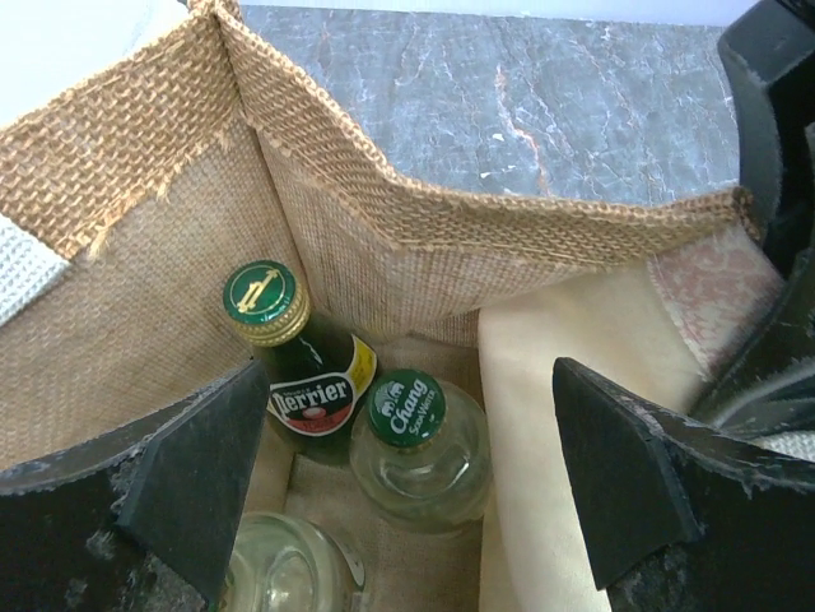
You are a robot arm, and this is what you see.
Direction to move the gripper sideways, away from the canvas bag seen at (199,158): right.
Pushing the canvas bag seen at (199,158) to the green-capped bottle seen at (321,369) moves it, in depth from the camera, farther
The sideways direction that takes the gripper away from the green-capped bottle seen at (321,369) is right.
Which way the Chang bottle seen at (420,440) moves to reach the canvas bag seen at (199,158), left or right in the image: left.
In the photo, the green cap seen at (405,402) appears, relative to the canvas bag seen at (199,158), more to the right.
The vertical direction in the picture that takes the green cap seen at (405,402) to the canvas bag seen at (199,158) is up.
